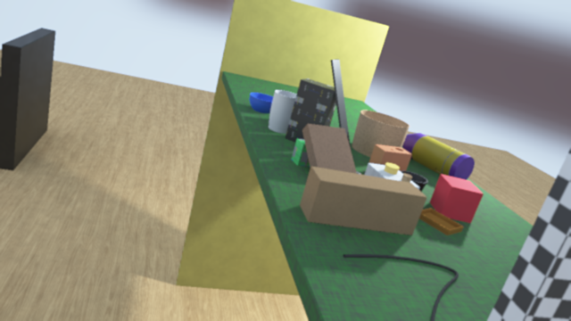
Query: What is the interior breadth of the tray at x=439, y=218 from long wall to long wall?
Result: 1.8 in
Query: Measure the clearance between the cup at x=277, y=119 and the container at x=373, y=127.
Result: 6.0 in
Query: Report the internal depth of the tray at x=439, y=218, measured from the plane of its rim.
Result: 0.3 in
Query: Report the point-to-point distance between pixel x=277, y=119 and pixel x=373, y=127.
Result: 8.9 in
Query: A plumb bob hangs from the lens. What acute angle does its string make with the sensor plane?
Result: 19 degrees
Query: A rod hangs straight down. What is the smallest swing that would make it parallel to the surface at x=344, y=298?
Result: 90 degrees
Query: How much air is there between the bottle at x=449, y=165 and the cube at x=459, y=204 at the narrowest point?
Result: 6.0 in
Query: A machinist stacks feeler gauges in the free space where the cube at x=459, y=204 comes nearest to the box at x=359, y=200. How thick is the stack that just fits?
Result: 4.4 in
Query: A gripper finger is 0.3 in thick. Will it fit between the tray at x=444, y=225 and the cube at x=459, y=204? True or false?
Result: True
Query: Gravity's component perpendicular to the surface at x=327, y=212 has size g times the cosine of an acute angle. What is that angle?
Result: 90 degrees
